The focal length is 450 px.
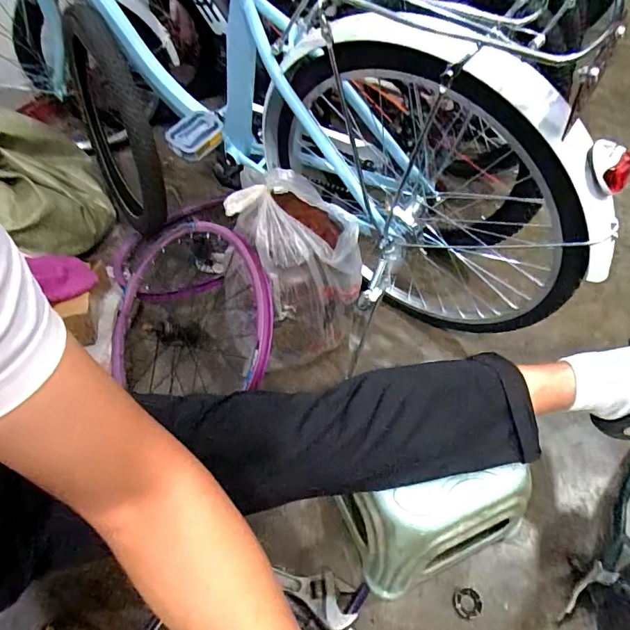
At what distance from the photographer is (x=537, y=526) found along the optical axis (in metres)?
0.743

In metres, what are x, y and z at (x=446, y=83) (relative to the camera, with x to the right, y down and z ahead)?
(0.137, -0.243, 0.469)

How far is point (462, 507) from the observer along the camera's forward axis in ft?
1.846

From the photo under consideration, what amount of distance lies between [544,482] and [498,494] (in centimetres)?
27.6

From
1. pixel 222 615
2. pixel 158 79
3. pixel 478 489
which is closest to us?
pixel 222 615

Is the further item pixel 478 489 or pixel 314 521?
pixel 314 521

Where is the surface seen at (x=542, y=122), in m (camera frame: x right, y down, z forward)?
(0.244, -0.207, 0.480)

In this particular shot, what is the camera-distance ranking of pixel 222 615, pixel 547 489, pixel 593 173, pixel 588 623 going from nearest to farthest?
pixel 222 615
pixel 593 173
pixel 588 623
pixel 547 489

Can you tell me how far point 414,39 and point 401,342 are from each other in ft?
2.008

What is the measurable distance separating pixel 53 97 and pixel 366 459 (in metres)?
1.239

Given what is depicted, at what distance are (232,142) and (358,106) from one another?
332mm

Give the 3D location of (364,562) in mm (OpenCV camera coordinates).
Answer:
(77, 380, 689)

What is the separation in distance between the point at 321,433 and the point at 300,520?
0.309m

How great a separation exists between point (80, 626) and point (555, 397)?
759 millimetres

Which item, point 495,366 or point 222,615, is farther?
point 495,366

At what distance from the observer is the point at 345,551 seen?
29.18 inches

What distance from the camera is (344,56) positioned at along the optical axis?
60.9 cm

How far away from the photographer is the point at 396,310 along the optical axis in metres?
0.986

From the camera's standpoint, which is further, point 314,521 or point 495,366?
point 314,521

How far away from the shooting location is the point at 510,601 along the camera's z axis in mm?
681

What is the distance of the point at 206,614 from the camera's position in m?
0.309

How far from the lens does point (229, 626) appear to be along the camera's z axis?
311 mm

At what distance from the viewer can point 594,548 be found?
2.365 feet
